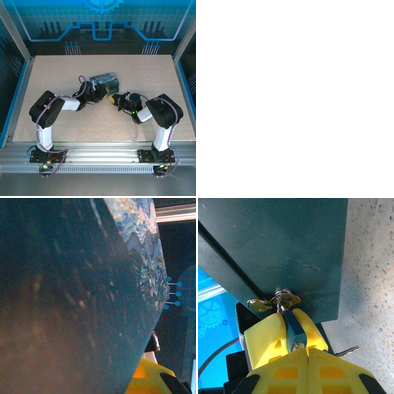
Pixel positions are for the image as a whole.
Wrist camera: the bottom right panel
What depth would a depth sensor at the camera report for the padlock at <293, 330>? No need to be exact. That's 4 inches.
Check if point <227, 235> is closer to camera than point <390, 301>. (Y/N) Y
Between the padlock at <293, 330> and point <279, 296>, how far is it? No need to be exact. About 1 inch, straight-line.
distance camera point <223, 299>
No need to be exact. 33 inches, roughly.
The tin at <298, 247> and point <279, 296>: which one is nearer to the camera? The tin at <298, 247> is closer to the camera.
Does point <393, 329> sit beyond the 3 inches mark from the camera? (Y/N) Y
